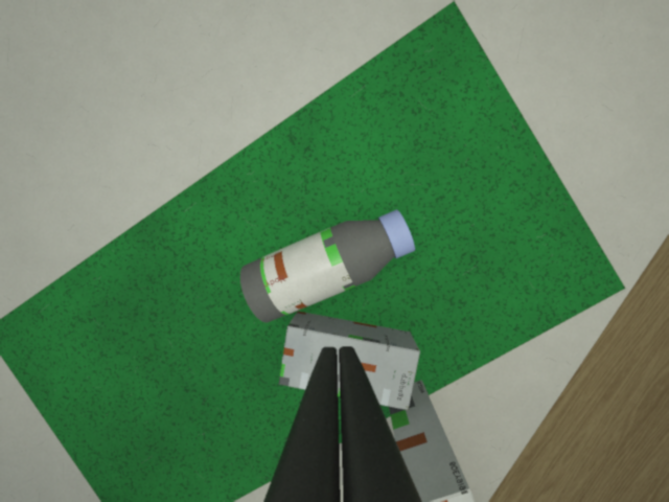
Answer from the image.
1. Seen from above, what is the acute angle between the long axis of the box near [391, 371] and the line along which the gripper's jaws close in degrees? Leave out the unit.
11
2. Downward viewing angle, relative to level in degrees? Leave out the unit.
84
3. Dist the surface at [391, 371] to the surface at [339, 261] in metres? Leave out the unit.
0.081
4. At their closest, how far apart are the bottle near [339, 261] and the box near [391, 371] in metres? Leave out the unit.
0.005
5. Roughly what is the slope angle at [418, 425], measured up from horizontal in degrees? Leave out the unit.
90
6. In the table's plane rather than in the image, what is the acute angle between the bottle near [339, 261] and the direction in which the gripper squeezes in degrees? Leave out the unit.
22
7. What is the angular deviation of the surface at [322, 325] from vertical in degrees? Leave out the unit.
0
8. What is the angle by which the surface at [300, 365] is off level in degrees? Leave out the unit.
0
